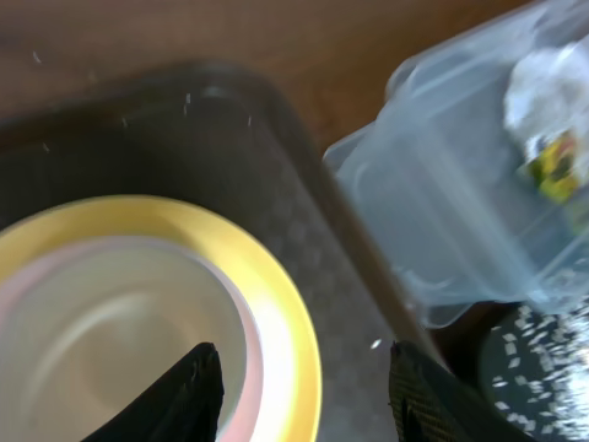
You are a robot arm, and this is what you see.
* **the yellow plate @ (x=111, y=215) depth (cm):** 20.7
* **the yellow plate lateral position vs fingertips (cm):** 9.8 left
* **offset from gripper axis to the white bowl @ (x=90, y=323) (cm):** 10.6 left, 6.3 down
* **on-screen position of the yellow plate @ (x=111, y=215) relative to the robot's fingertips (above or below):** above
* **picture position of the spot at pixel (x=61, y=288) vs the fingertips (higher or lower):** higher
